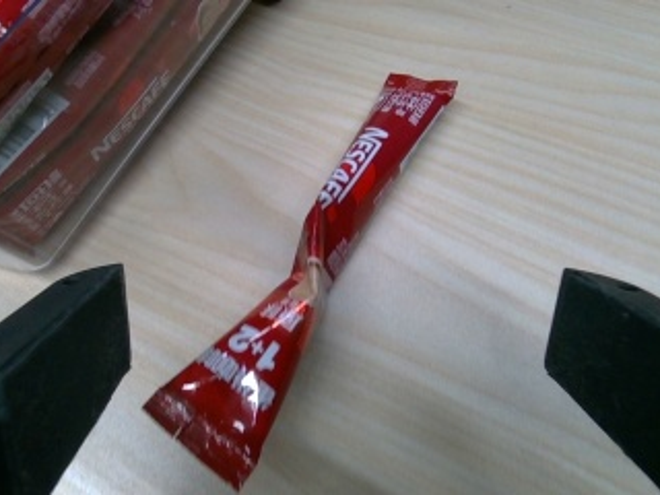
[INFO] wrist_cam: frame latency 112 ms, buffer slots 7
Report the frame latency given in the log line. The frame latency is 112 ms.
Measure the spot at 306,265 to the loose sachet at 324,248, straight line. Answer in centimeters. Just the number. 1.1
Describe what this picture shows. A red Nescafe 1+2 stick sachet lies on a pale wood-grain surface between two dark gripper fingers, with a clear container of more Nescafe packaging at the upper left.
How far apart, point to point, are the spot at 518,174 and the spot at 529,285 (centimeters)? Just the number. 4.2
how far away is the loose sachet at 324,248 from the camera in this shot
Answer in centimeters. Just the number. 12.7
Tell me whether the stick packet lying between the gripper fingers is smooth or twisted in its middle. It is twisted and pinched in its middle.
